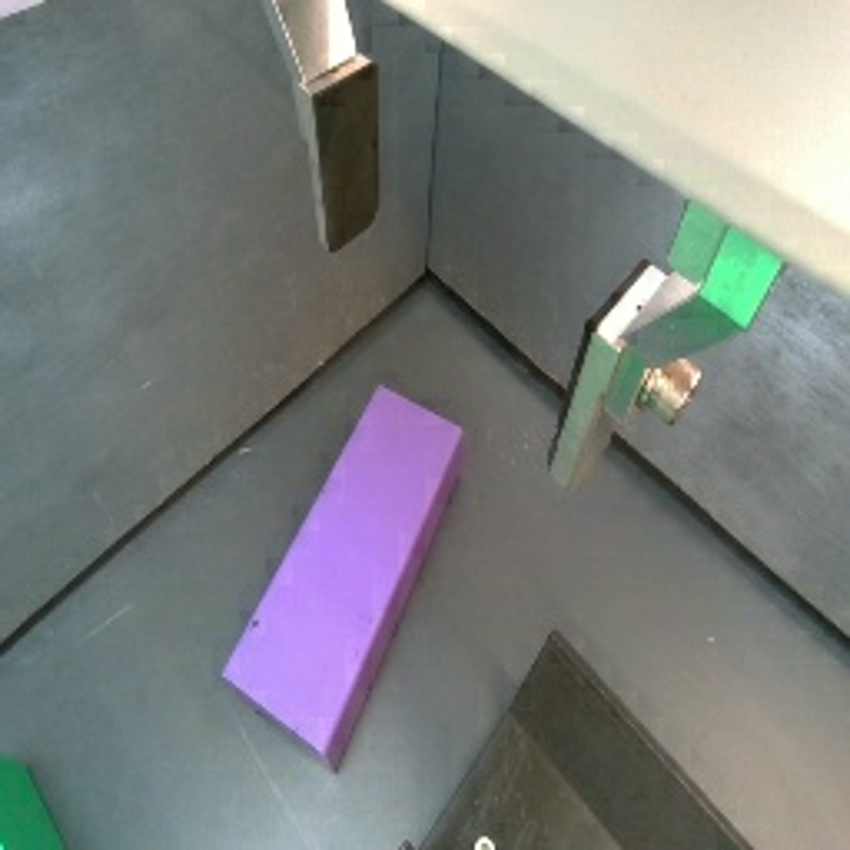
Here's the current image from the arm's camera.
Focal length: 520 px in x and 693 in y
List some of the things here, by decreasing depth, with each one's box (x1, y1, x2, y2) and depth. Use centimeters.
purple rectangular block: [222, 388, 462, 767]; 24.7 cm
green block: [701, 229, 784, 329]; 9.1 cm

